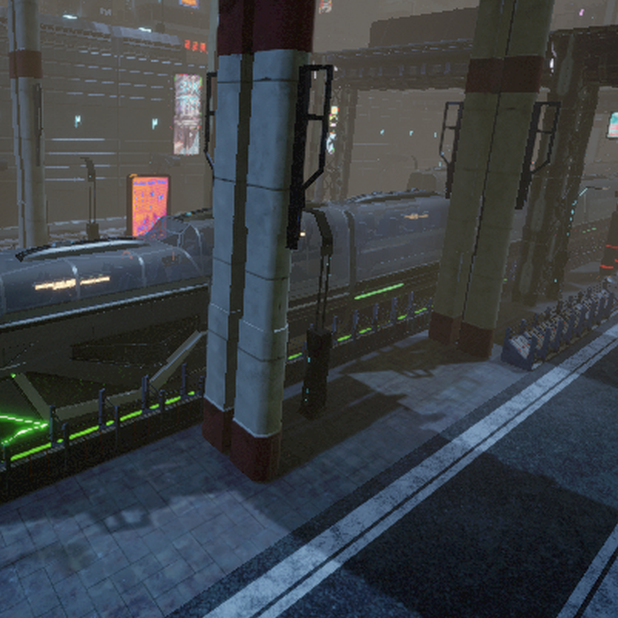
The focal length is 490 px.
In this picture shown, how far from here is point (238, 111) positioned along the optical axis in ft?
30.8

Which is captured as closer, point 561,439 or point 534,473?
point 534,473

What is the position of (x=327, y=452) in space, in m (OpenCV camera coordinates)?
(0.33, 3.40, 13.02)

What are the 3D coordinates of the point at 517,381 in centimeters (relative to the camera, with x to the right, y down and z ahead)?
(660, 215, 1784)

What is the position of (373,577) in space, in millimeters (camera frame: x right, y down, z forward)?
(1038, 4683, 9944)

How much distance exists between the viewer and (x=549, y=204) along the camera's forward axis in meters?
23.4

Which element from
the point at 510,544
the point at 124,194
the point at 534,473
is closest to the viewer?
the point at 510,544

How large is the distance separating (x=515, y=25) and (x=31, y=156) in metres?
18.8

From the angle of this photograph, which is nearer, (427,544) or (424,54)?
(427,544)

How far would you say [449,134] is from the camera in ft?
222

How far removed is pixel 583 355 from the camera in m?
20.5

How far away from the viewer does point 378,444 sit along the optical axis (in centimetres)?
1361

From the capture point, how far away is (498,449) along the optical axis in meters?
14.2

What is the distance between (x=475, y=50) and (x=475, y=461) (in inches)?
498

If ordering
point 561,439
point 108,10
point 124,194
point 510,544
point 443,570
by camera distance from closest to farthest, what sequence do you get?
1. point 443,570
2. point 510,544
3. point 561,439
4. point 124,194
5. point 108,10

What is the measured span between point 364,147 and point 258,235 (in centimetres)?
4881

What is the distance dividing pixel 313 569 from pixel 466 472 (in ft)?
16.1

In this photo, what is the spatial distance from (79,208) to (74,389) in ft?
85.4

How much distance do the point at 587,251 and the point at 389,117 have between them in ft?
98.7

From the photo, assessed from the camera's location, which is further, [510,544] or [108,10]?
[108,10]

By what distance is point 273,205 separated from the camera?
9.32 m

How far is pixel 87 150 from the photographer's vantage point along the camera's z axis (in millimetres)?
32405

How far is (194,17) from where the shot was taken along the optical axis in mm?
44864
